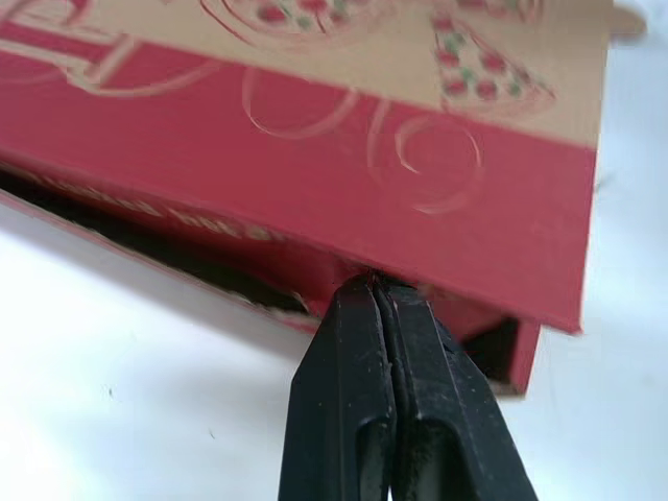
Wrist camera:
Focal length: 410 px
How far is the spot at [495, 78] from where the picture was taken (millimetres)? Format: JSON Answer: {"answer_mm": 119}
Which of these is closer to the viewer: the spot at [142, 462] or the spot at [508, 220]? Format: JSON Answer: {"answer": "spot at [508, 220]"}
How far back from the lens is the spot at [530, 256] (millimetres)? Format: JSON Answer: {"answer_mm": 90}
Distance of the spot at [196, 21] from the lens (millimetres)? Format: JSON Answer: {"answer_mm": 126}
